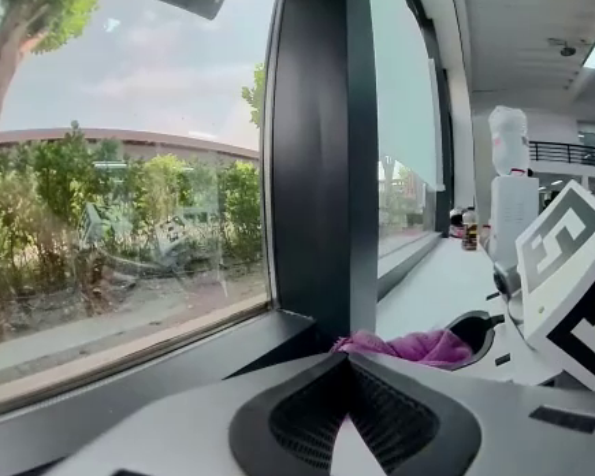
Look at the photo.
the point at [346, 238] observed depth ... 7.7 inches
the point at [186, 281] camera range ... 8.5 inches
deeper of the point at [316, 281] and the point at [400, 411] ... The point at [316, 281]
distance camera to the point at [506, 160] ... 33.7 inches
